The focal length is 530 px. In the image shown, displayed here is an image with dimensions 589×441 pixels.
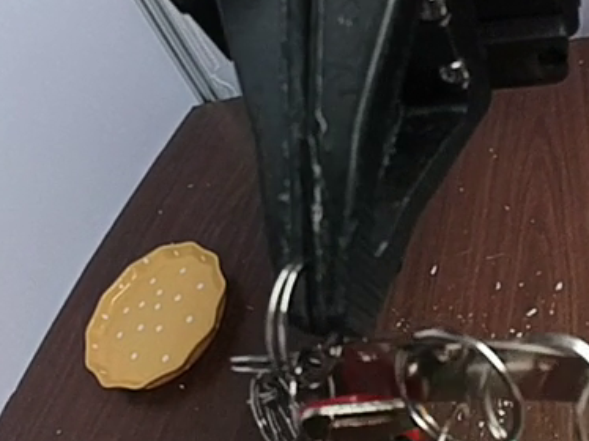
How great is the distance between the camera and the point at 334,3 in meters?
0.086

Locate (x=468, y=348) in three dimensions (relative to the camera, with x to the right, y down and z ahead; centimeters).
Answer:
(3.0, 2.3, 8.7)

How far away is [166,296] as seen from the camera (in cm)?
60.2

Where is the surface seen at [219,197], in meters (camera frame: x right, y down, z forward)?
(-0.100, -0.030, 0.706)

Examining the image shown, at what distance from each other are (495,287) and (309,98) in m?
0.384

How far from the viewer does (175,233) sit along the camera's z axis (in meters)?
0.698

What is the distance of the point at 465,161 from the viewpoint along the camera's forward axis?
0.547 m

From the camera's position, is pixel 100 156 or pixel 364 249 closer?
pixel 364 249

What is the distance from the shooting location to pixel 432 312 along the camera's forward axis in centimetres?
44.0

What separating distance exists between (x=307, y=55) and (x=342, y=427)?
0.218 ft

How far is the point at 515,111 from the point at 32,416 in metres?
0.687

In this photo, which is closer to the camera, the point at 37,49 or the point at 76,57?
the point at 37,49

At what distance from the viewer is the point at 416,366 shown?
90 millimetres

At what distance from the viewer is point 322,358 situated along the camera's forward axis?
9.4 cm

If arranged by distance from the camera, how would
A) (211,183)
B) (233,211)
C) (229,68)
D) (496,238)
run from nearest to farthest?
1. (496,238)
2. (233,211)
3. (211,183)
4. (229,68)

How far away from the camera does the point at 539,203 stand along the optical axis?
461mm

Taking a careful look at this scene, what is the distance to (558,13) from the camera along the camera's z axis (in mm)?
110

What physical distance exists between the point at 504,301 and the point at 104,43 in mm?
709

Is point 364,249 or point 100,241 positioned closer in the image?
point 364,249

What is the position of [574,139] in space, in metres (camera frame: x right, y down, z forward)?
(0.290, -0.082, 0.493)

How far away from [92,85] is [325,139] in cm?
78.6

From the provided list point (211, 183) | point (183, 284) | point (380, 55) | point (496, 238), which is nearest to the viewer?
point (380, 55)

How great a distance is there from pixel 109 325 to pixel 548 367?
59.8cm
